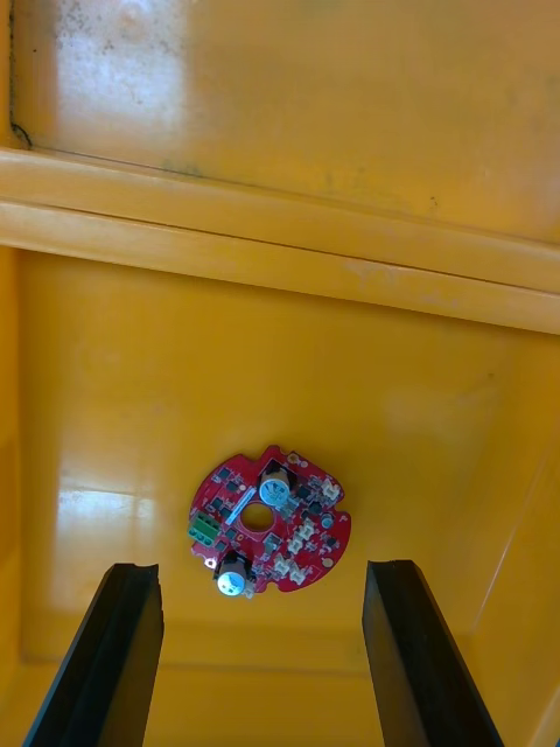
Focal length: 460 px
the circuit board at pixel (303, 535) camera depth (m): 0.26
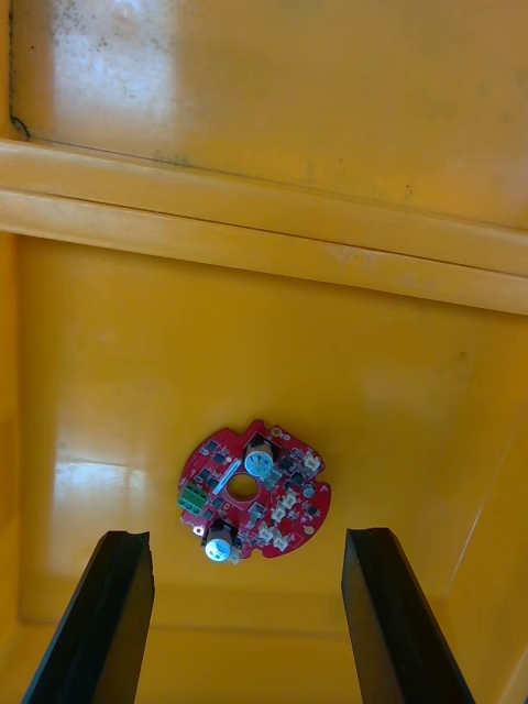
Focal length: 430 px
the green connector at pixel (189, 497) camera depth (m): 0.26
